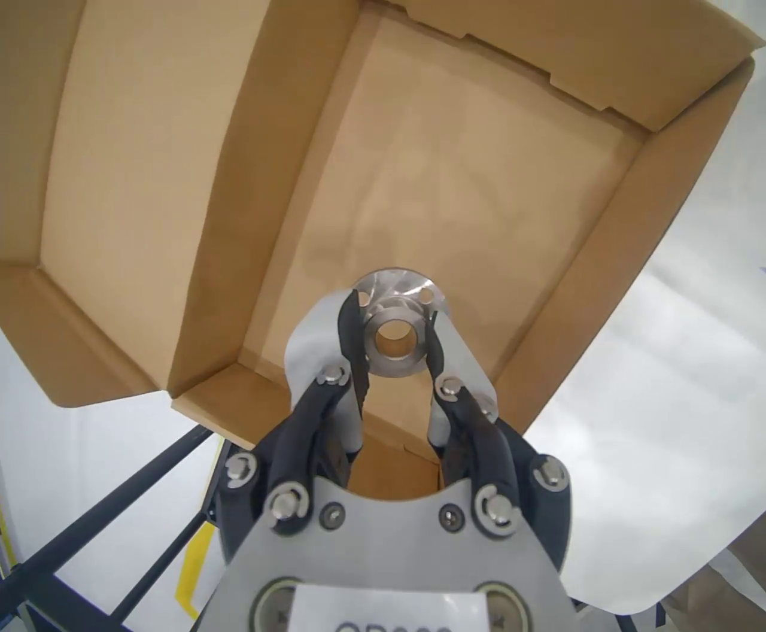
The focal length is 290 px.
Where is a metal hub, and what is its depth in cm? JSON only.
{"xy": [392, 292], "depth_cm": 13.5}
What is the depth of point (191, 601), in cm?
125.0
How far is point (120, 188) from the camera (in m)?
0.173
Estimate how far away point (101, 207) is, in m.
0.182
